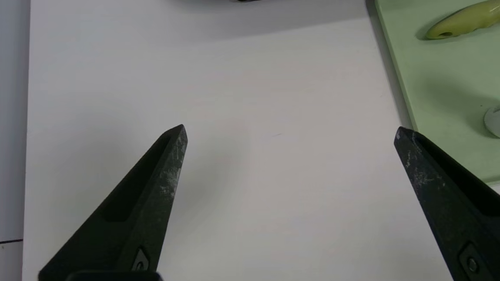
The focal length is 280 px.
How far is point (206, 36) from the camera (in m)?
0.344
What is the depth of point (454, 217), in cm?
8.4
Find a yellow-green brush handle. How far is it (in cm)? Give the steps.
Position in the image: (490, 12)
Edges: (475, 4), (482, 27)
Apparent size = √((482 - 475)² + (27 - 4)²) = 24 px
Physical size ≈ 2.7 cm
Distance = focal length × physical size / apparent size = 280 × 2.7 / 24 = 31.5 cm
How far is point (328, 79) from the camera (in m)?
0.327
